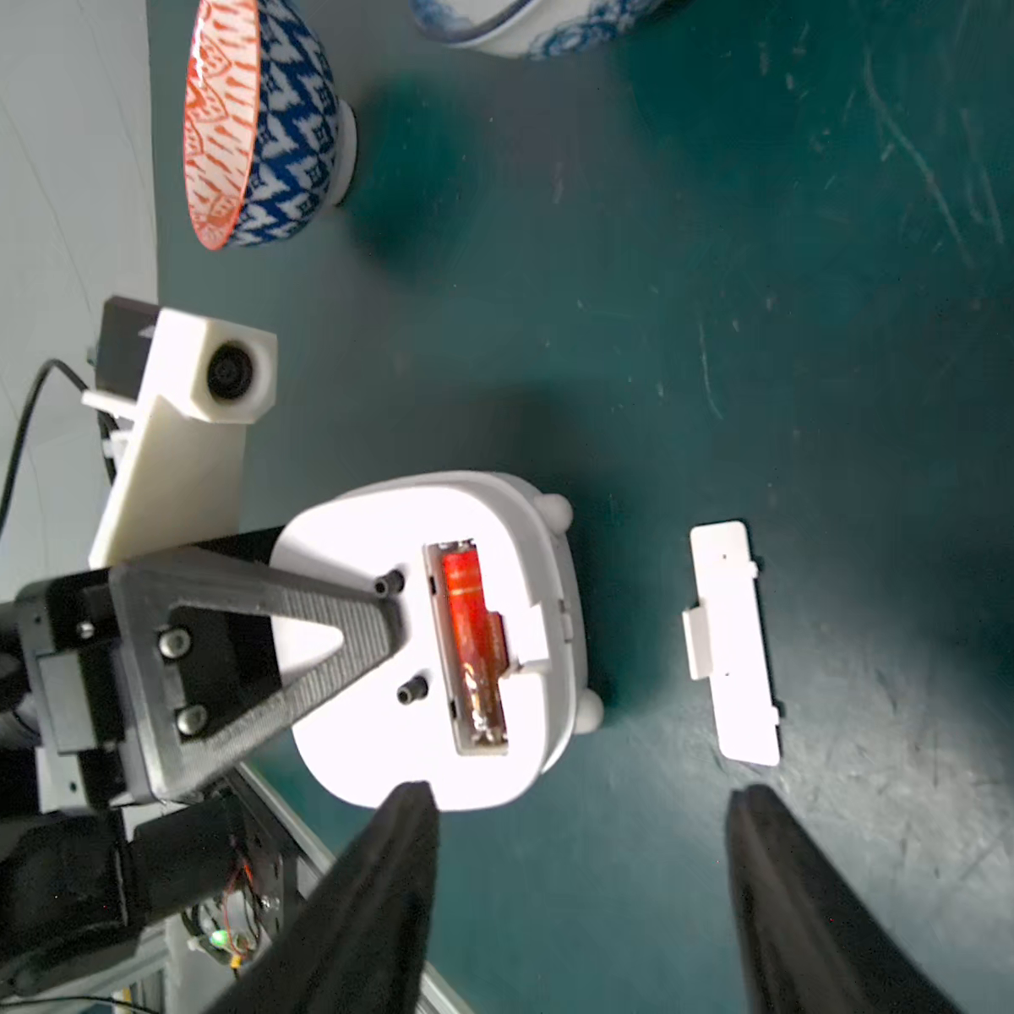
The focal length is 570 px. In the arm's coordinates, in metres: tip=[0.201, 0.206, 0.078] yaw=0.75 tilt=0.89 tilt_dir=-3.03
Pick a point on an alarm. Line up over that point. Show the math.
Alarm: at (353, 746)
Spot straight below the gripper: (763, 713)
Gap right in the image ≈ -0.100 m
Gap up in the image ≈ -0.019 m
Image right, in the arm's axes = (cos(yaw), sin(yaw)) = (cos(0.75), sin(0.75)) = (0.732, 0.682)
Image up, in the arm's axes = (-sin(yaw), cos(yaw)) = (-0.682, 0.732)
Move = gap right × image right + gap up × image up = -0.100 × (0.732, 0.682) + (-0.019) × (-0.682, 0.732) = (-0.060, -0.082) m
Goal = tip + move = (0.201, 0.206) + (-0.060, -0.082) = (0.141, 0.124) m
Length of the move = √((-0.060)² + (-0.082)²) = 0.102 m
Lined up already (within 0.02 m)? 0.102 ≥ 0.02, so no
